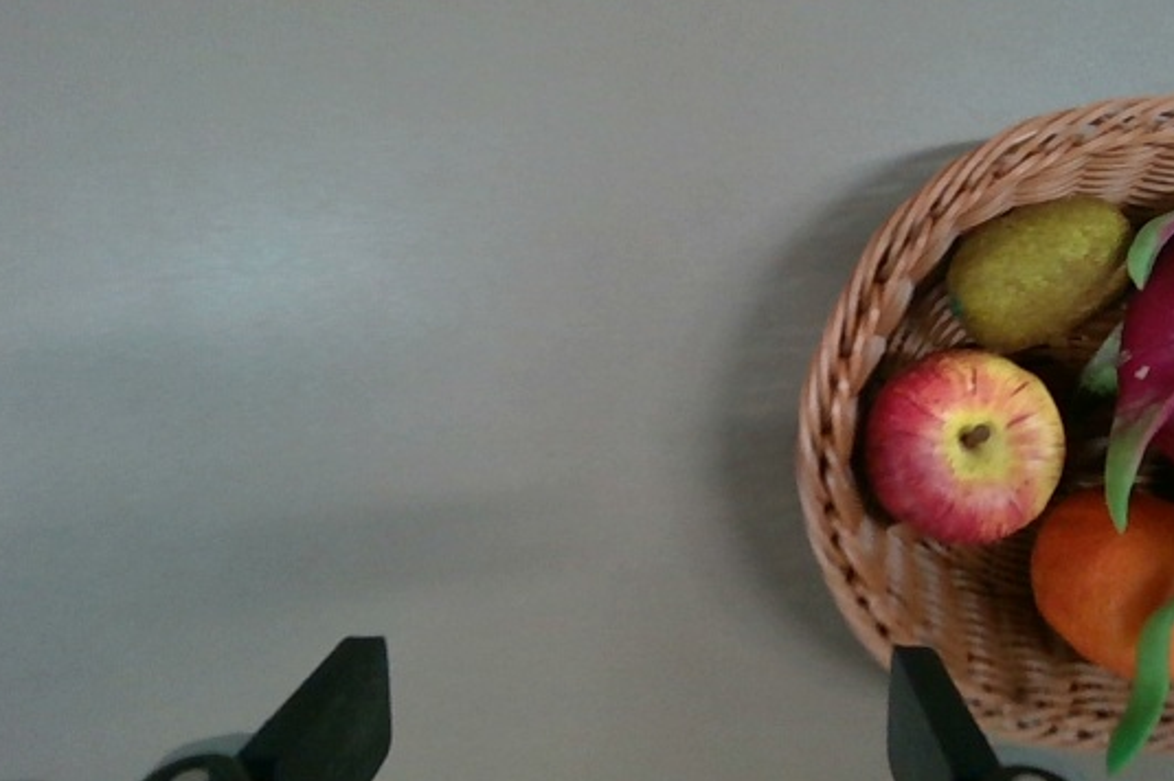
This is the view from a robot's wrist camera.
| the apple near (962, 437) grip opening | 6.7 centimetres |
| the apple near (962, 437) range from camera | 30.4 centimetres |
